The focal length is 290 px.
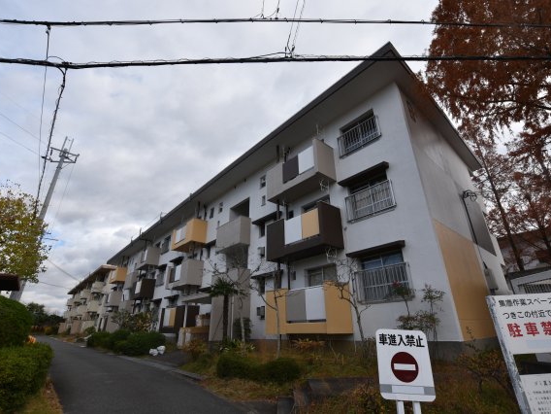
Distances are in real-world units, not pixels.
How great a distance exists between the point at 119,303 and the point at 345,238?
33041mm

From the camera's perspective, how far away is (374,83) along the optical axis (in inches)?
505

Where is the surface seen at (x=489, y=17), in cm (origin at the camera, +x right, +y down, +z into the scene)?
(582, -516, 778)

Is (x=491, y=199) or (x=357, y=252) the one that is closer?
(x=357, y=252)

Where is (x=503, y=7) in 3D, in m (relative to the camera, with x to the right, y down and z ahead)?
(5.99, -5.23, 7.49)

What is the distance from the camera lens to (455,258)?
33.8 feet

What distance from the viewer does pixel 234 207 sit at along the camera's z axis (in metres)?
20.6

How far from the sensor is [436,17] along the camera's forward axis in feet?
29.9

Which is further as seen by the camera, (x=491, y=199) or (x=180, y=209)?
(x=180, y=209)

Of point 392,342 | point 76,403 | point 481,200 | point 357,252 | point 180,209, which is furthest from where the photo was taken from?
point 180,209

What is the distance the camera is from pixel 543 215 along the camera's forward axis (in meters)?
17.6

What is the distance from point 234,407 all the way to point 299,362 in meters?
2.49

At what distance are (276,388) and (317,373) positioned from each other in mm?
1286

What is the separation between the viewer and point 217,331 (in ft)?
52.1

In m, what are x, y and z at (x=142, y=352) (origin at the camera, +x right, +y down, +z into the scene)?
(-8.85, 9.61, 19.36)

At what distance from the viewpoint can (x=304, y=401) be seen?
22.6 feet

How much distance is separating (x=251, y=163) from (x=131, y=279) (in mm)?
21845

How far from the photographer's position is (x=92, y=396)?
8.46 metres

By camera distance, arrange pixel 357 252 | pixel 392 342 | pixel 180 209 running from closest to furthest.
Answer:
pixel 392 342 → pixel 357 252 → pixel 180 209

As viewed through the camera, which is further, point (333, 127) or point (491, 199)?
point (491, 199)

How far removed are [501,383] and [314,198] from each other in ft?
33.3

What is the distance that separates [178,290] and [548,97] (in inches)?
939

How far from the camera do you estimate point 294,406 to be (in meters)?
6.91
